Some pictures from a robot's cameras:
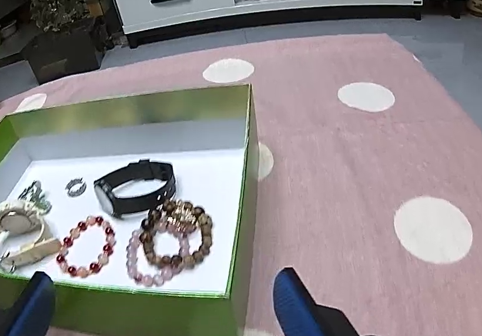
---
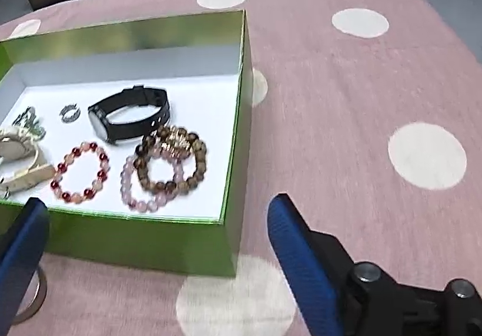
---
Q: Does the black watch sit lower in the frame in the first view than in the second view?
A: yes
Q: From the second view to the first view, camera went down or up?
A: up
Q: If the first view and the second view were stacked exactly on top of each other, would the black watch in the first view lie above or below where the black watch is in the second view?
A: below
